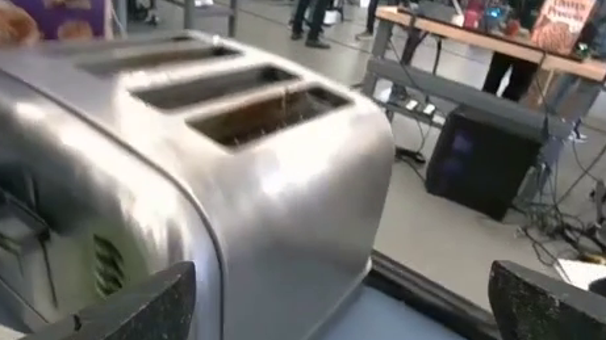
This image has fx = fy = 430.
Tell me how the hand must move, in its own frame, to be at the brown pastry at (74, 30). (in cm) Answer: Left by 23 centimetres, up by 7 centimetres, forward by 34 centimetres
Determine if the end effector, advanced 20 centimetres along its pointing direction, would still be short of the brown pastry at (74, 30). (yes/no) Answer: Yes
